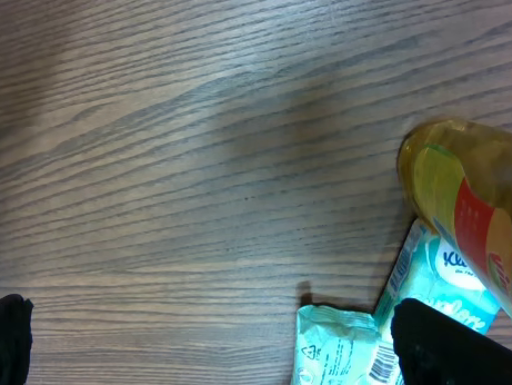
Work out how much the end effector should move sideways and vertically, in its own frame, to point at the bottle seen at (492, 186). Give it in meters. Right 0.088 meters and up 0.022 meters.
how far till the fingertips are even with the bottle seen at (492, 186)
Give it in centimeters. 3.3 centimeters.
